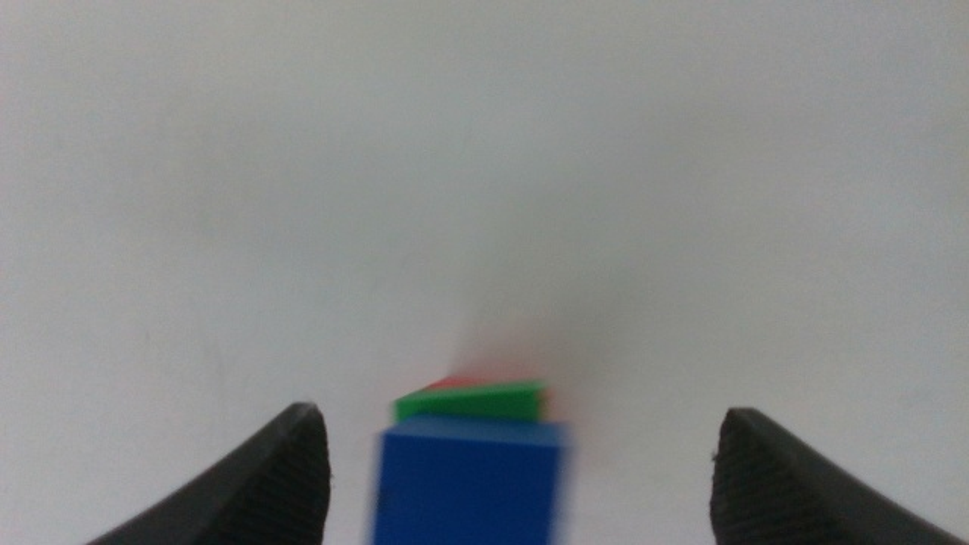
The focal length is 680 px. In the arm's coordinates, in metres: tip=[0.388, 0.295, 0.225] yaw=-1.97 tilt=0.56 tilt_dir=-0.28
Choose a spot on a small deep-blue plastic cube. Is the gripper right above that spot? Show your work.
Small deep-blue plastic cube: at (470, 470)
Going straight down, the gripper lands at: (530, 432)
Gap right in the picture: about -0.017 m
Gap up in the picture: about -0.008 m
Picture right, in the arm's axes = (cos(yaw), sin(yaw)) = (cos(-1.97), sin(-1.97)) = (-0.389, -0.921)
Picture up, in the arm's axes = (-sin(yaw), cos(yaw)) = (0.921, -0.389)
Move = gap right * picture right + gap up * picture up = -0.017 * (-0.389, -0.921) + (-0.008) * (0.921, -0.389) = (-0.001, 0.019) m
New position = tip + move = (0.388, 0.295) + (-0.001, 0.019) = (0.387, 0.314) m
Length of the move = sqrt((-0.001)^2 + 0.019^2) = 0.019 m
Lined up (within 0.02 m)? 0.019 < 0.02, so yes
